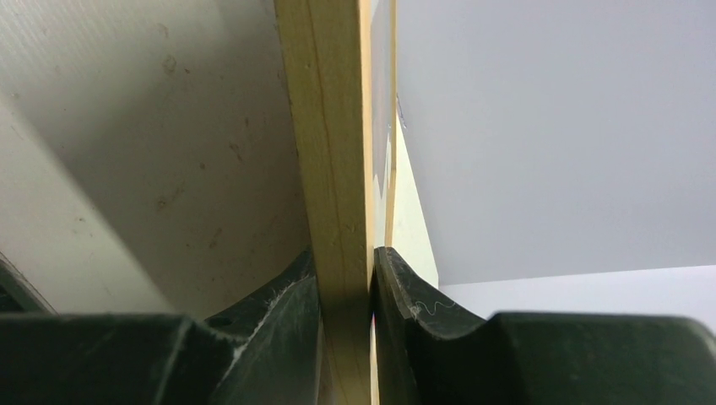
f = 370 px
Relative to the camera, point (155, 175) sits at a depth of 163 mm.
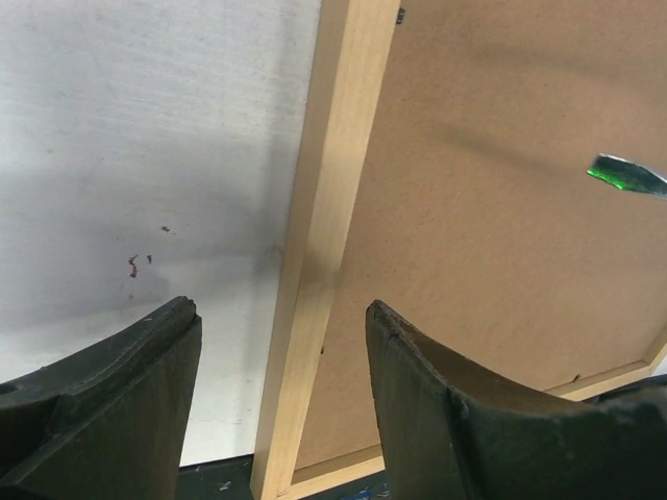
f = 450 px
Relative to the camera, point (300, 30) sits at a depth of 126 mm.
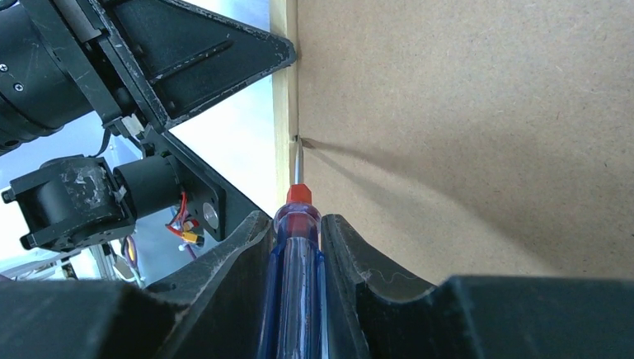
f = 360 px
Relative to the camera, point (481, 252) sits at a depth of 163 mm.
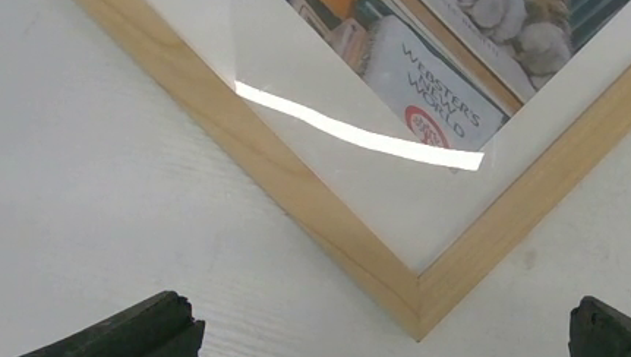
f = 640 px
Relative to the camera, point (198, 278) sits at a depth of 303 mm.
